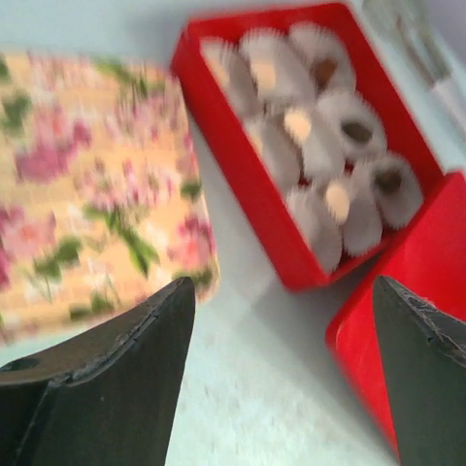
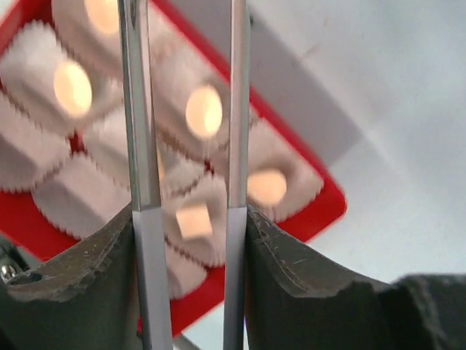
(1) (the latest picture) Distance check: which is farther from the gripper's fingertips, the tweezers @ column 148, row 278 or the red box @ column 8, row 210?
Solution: the red box
